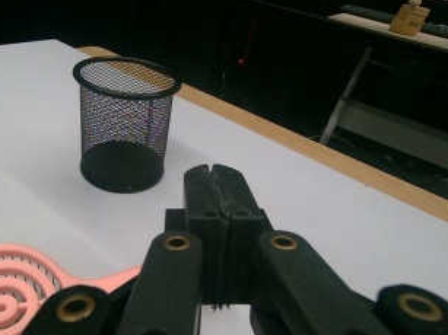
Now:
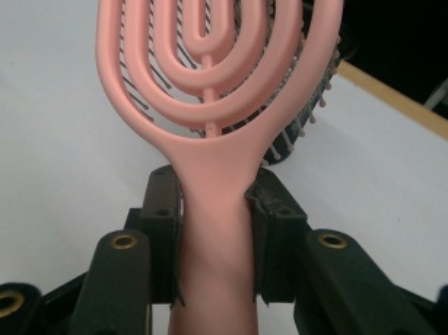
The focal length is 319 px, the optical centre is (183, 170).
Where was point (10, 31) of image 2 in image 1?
out of view
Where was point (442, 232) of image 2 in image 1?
[286, 222]
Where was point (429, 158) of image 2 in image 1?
[282, 167]
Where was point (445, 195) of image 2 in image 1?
[292, 194]
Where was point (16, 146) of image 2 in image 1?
out of view
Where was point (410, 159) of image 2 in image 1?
[266, 170]
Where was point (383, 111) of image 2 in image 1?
[247, 135]
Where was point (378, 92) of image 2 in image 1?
[250, 122]
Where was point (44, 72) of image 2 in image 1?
out of view
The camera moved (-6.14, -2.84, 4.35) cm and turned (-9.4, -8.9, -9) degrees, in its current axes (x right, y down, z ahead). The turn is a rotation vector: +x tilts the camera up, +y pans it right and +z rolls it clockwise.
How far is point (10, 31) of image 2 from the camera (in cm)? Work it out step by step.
Match in image 1: out of view, so can't triangulate
Estimated depth ~ 32.3 cm
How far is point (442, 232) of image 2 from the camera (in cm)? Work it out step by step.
Match in image 1: (286, 222)
Lens distortion: small
Corrected for the turn = (286, 222) rotated by (9.4, 8.9, 9) degrees = (336, 191)
Shift in x = 336 - 442 = -106 px
Pixels from centre = 336 - 183 = 153 px
Depth = (focal length * move right - pixels from centre * move ahead) / shift = (319 * (-6.14) - 153 * 4.35) / (-106) = (-1958.66 - 665.55) / (-106) = -2624.21 / (-106) = 24.8 cm
